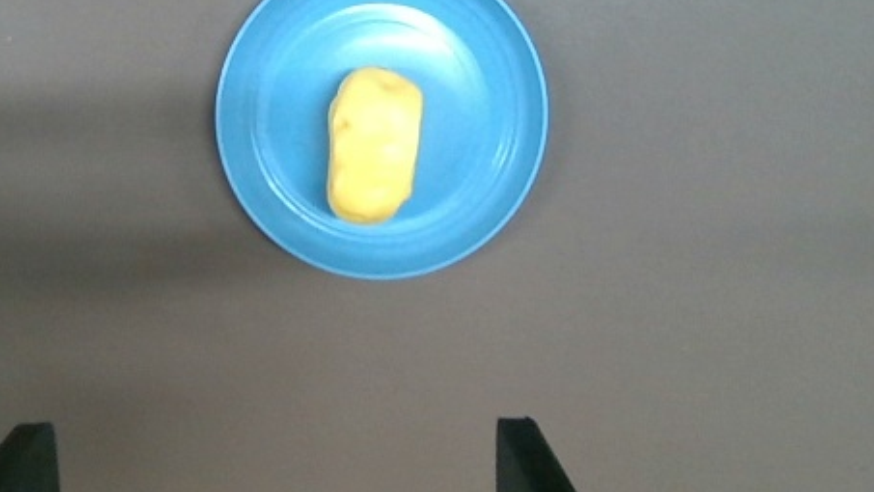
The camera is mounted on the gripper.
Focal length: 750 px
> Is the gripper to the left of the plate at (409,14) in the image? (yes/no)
yes
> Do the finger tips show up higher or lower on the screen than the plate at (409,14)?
lower
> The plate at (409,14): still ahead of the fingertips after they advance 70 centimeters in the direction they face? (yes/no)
no
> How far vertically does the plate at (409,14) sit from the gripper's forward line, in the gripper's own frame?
11.5 centimeters up
